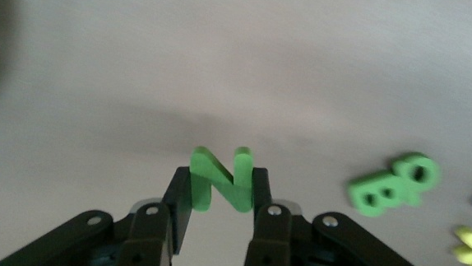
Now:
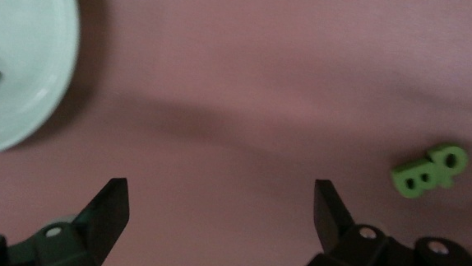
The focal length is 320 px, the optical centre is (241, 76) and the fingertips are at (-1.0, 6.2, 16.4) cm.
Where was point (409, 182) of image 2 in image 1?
[369, 198]
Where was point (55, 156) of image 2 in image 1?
out of view
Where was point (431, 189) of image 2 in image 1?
[394, 206]
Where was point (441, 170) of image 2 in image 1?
[407, 185]
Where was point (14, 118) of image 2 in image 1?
out of view
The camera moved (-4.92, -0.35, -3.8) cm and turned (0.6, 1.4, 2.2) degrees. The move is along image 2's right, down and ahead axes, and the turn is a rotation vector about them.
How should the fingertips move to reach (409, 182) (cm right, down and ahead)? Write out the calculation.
In image 1: (369, 198)
Lens distortion: small
Without the rotation = (369, 198) rotated by (-0.6, -1.4, -2.2) degrees = (365, 196)
Disparity in x = 365 - 409 = -44 px
Pixels from centre = 365 - 241 = 124 px
Depth = (focal length * move right - pixels from centre * move ahead) / disparity = (320 * (-4.92) - 124 * (-3.8)) / (-44) = (-1574.4 - (-471.2)) / (-44) = -1103.2 / (-44) = 25.1 cm
Right of the camera ~ 13.4 cm
Down from the camera ~ 8.4 cm
Offset = (right, down, depth) - fingertips = (13.4, 8.4, 25.1) - (-1.0, 6.2, 16.4) = (14.4, 2.2, 8.7) cm
Would closing now pinch that exact spot? no
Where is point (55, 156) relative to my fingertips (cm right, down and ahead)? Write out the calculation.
In image 1: out of view, so can't triangulate
Estimated depth ~ 24.8 cm
Right of the camera ~ -14.6 cm
Down from the camera ~ 6.3 cm
Offset = (right, down, depth) - fingertips = (-14.6, 6.3, 24.8) - (-1.0, 6.2, 16.4) = (-13.6, 0.1, 8.4) cm
Would closing now pinch that exact spot? no
